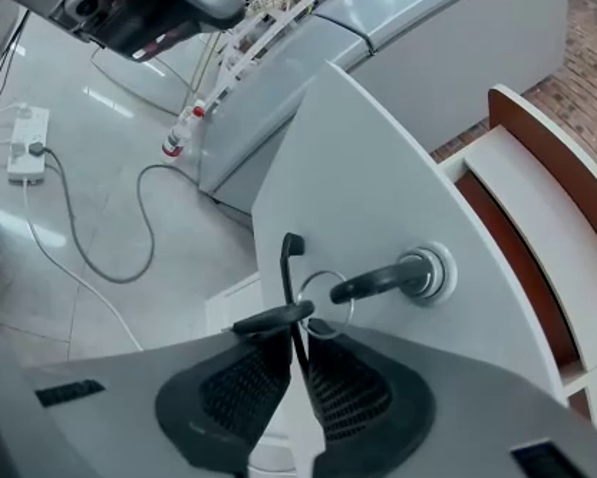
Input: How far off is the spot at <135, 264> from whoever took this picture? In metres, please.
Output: 0.453 m
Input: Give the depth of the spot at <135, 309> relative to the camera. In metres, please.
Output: 0.412 m
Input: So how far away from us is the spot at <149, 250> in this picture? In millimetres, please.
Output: 498 mm
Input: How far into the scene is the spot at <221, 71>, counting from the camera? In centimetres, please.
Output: 97.1 cm
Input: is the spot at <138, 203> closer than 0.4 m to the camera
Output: no
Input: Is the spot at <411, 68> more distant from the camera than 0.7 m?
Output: no
